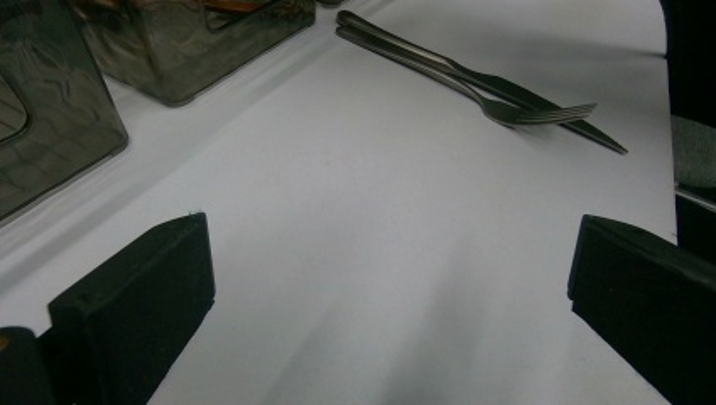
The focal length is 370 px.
Could you estimate how far pixel (120, 66) is from the camera in centimetres? Answer in a sentence. -> From where the picture was taken, pixel (120, 66) is about 21.1 cm away.
How far apart are pixel (471, 388) and pixel (416, 151) in real space, point to point in centimetres? Answer in a sentence. -> Taking depth into account, pixel (471, 388) and pixel (416, 151) are 12.5 cm apart.
nearer the camera? pixel (184, 156) or pixel (434, 100)
Answer in a sentence. -> Measured from the camera, the closer of pixel (184, 156) and pixel (434, 100) is pixel (184, 156).
Which lies at a shorter distance from the camera: pixel (600, 235) or pixel (471, 388)? Answer in a sentence. -> Of pixel (471, 388) and pixel (600, 235), the one nearer the lens is pixel (600, 235).
which is nearer, pixel (416, 151) or pixel (306, 48)
Answer in a sentence. -> Comparing how far pixel (416, 151) and pixel (306, 48) are from the camera, the nearer is pixel (416, 151).
Next, the distance between pixel (184, 156) and pixel (434, 100). Answer in centimetres. Answer in a sentence. -> A straight line from pixel (184, 156) to pixel (434, 100) would be 15.7 cm long.
In the actual world, pixel (600, 235) is how far from pixel (306, 48) in centimetres? Answer in a sentence. -> Going straight from pixel (600, 235) to pixel (306, 48) covers 24.6 cm.
